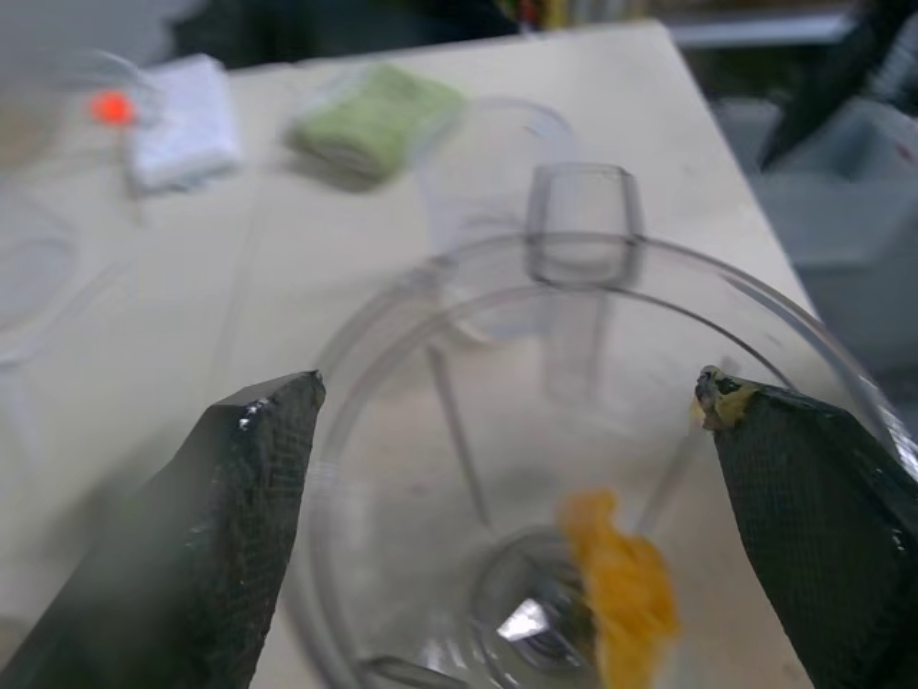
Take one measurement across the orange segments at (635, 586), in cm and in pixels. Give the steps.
Real span: about 3.3 cm
Edge pixels: (586, 598), (669, 578)
Apparent span = sqrt((669 - 586)^2 + (598 - 578)^2) = 85 px
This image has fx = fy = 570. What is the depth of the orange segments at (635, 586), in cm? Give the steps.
Distance from the camera = focal length * real span / apparent span = 570 * 3.3 / 85 = 22.1 cm
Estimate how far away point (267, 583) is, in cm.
7.3
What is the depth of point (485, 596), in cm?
26.2
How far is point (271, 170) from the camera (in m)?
0.50
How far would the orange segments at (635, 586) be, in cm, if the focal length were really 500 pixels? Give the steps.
Distance from the camera = focal length * real span / apparent span = 500 * 3.3 / 85 = 19.4 cm
